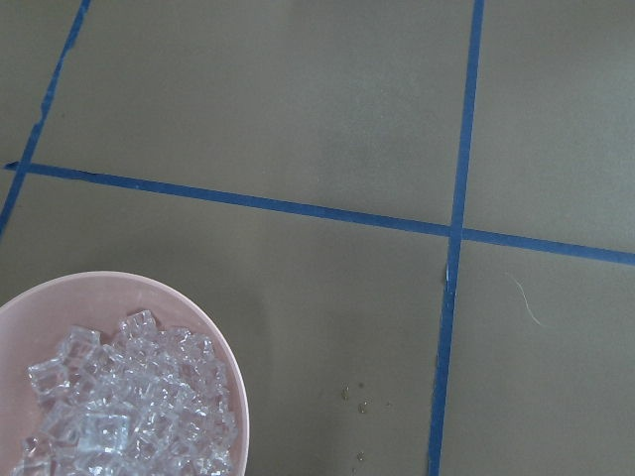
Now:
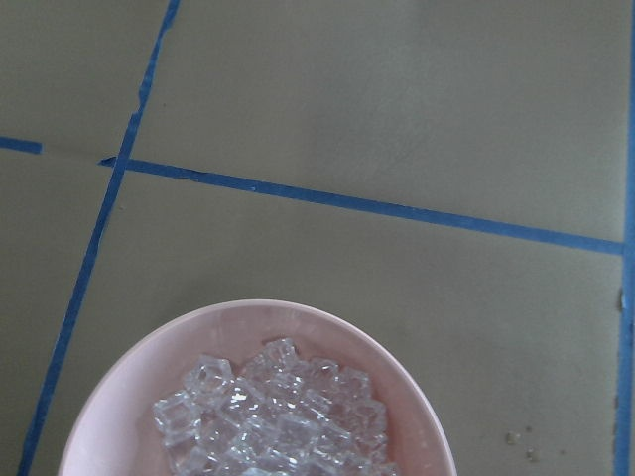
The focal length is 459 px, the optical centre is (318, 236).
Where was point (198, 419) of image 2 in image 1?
[67, 379]
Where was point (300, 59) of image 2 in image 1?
[183, 73]
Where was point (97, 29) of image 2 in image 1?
[9, 51]
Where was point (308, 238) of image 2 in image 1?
[181, 228]
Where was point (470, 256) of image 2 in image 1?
[320, 240]
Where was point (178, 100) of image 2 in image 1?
[75, 111]
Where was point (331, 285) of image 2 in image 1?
[200, 267]
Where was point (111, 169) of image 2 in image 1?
[14, 172]
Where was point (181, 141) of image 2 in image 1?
[76, 146]
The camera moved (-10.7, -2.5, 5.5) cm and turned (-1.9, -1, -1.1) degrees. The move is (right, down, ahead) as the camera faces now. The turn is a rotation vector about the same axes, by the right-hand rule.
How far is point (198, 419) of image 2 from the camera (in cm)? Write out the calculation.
Match in image 1: (67, 379)
Lens distortion: small
Without the rotation = (67, 379) rotated by (1.9, 1, 1.1) degrees = (77, 357)
Parallax in x = 77 − 198 = -121 px
Pixels from centre = 77 − 318 = -241 px
Depth = (focal length × move right − pixels from centre × move ahead) ÷ parallax = (459 × (-10.7) − (-241) × 5.5) ÷ (-121) = (-4911.3 − (-1325.5)) ÷ (-121) = -3585.8 ÷ (-121) = 29.6 cm
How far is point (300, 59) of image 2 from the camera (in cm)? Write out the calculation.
Match in image 1: (183, 73)
Lens distortion: small
Without the rotation = (183, 73) rotated by (1.9, 1, 1.1) degrees = (193, 54)
Parallax in x = 193 − 300 = -107 px
Pixels from centre = 193 − 318 = -125 px
Depth = (focal length × move right − pixels from centre × move ahead) ÷ parallax = (459 × (-10.7) − (-125) × 5.5) ÷ (-107) = (-4911.3 − (-687.5)) ÷ (-107) = -4223.8 ÷ (-107) = 39.5 cm
